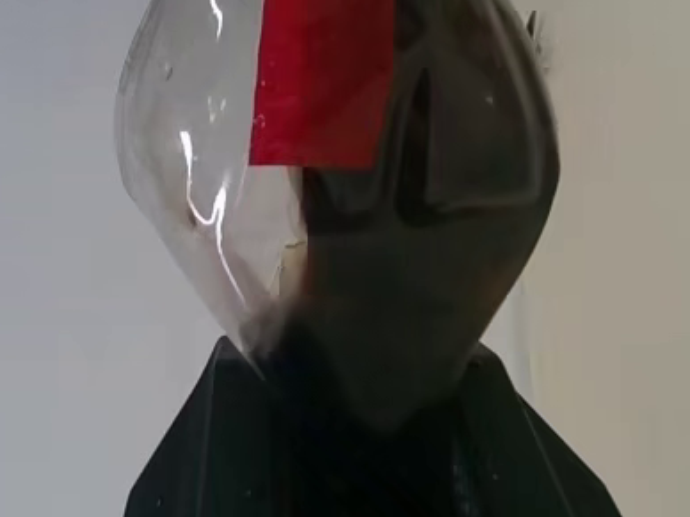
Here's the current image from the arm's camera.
Prompt: How far is the point at (288, 416) located from the point at (232, 464) (mm)? Just the number.
Response: 8

Prompt: The point at (333, 468) from the point at (207, 469), distance (mm)? Just the number.
Response: 14

Prompt: depth of the point at (269, 340)
Measure in mm. Just the number.
Response: 68

Prompt: Please report the distance between the lens and the point at (160, 478). Measure in mm. Just the number.
Response: 64

